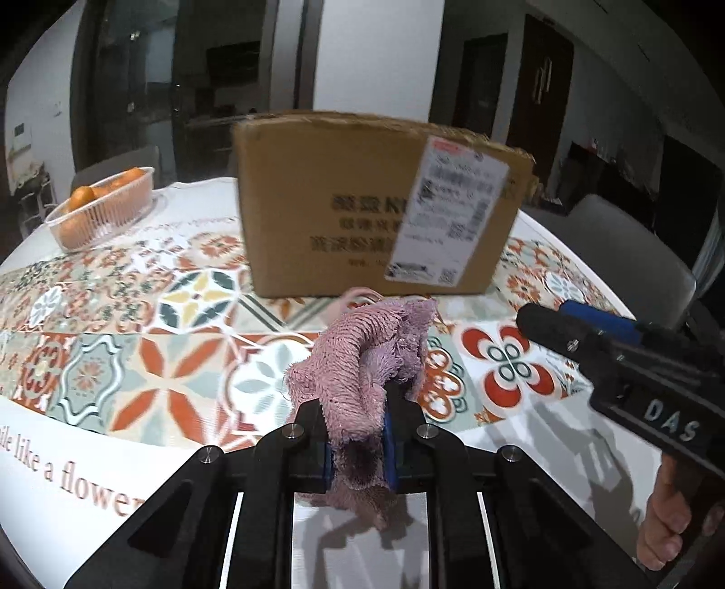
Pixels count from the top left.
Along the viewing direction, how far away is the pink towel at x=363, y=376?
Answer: Approximately 3.7 inches.
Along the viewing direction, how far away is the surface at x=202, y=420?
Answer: Approximately 5.8 inches.
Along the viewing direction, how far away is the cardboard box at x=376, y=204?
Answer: Approximately 7.6 inches.
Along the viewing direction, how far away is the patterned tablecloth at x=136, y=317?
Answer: Approximately 8.0 inches.
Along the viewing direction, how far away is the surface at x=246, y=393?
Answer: Approximately 6.7 inches.
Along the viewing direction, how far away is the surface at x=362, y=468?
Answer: Approximately 3.2 inches.
